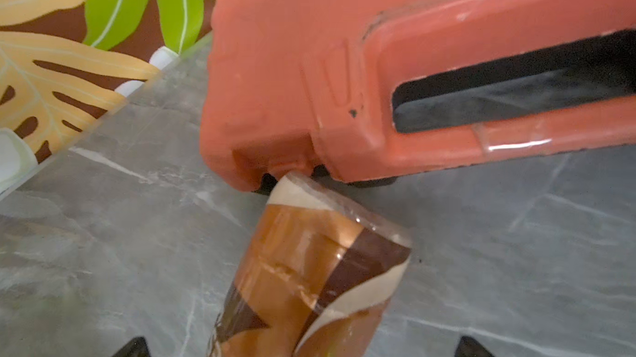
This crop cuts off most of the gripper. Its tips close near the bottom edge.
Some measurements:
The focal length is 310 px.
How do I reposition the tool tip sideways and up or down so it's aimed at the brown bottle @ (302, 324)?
0.2 centimeters to the right, then 0.4 centimeters up.

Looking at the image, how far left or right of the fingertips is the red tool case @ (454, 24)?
5.9 centimeters to the right.

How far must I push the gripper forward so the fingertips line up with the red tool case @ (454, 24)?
6.3 centimeters.

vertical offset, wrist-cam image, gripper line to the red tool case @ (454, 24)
8.4 centimeters up.

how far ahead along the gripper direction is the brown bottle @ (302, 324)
0.7 centimeters.

